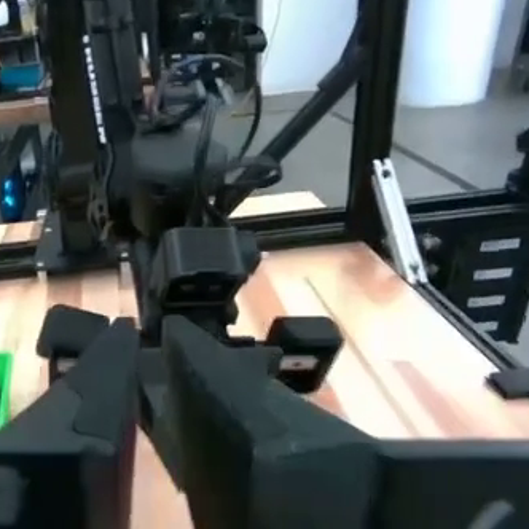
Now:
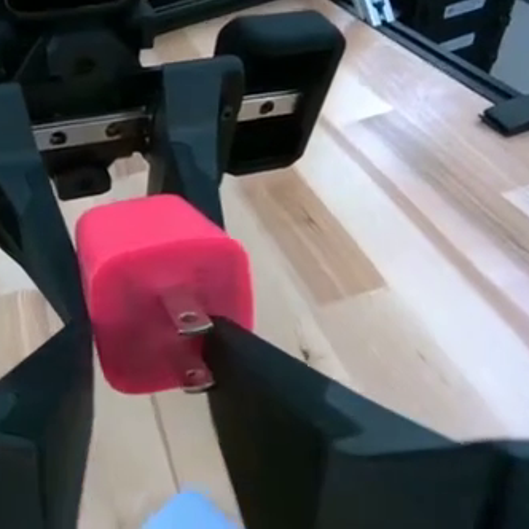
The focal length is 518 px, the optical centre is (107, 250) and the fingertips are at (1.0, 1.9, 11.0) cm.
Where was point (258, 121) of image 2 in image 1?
[292, 371]
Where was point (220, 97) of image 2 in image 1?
[268, 369]
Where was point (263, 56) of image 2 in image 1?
[295, 345]
